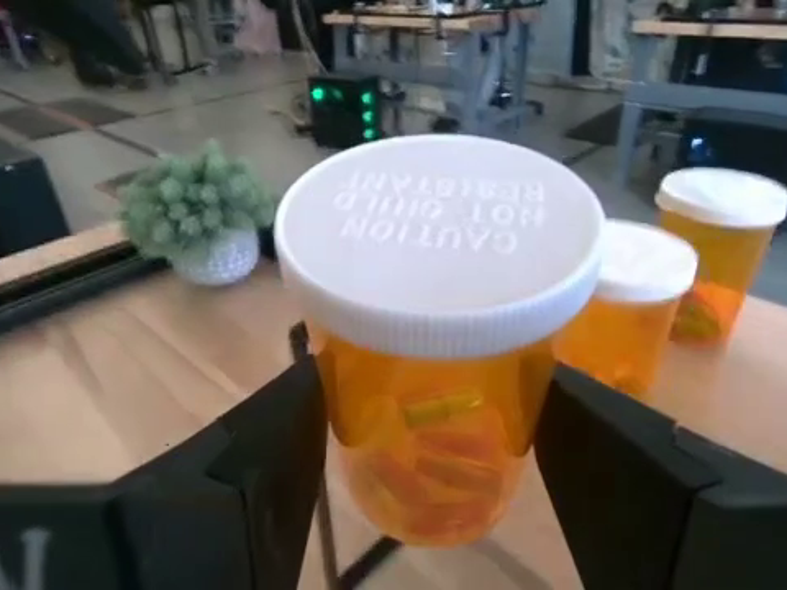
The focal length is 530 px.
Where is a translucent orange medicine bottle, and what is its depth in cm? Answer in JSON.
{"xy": [438, 226], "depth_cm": 7.6}
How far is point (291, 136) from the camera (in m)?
3.85
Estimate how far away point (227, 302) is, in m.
0.55
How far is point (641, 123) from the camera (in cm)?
295.0
